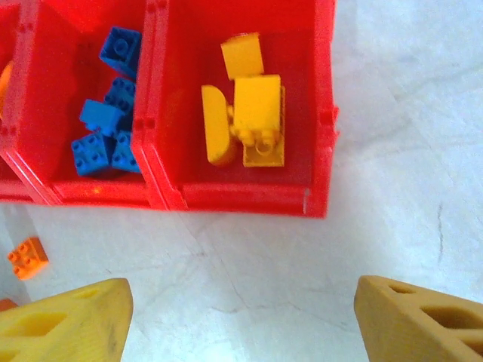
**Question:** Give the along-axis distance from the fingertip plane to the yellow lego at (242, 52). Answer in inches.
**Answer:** 7.9 inches

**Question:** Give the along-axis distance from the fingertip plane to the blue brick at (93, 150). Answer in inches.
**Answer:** 6.7 inches

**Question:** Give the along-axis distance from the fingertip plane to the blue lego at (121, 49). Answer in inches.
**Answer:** 8.7 inches

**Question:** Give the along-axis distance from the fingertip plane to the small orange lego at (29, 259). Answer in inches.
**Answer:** 6.4 inches

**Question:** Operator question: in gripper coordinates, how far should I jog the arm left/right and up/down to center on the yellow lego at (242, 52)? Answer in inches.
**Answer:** Right 0.1 inches; up 2.4 inches

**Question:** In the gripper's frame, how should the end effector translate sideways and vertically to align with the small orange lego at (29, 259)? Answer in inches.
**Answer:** Left 8.4 inches; down 5.1 inches

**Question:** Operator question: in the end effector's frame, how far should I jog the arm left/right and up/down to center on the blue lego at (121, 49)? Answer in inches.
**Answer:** Left 4.2 inches; up 2.5 inches

